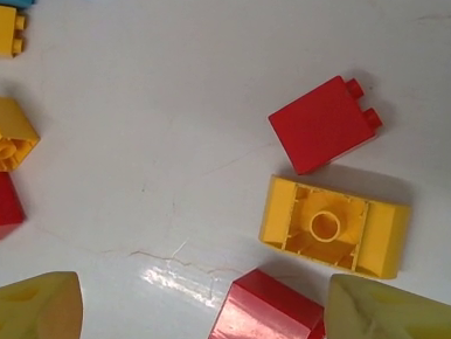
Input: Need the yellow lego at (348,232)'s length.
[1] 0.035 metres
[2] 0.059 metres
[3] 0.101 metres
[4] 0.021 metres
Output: [2]
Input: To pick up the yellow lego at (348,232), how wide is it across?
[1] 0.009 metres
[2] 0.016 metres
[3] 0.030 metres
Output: [3]
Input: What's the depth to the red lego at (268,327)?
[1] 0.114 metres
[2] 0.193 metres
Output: [2]
